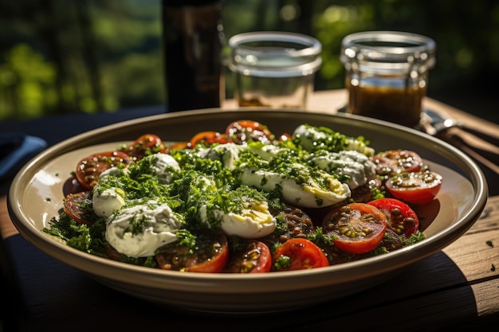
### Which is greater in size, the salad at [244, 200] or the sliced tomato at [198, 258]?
The salad.

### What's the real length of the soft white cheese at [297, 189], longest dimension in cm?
About 7.2 centimeters.

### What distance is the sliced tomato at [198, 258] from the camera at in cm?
About 50.8 centimeters.

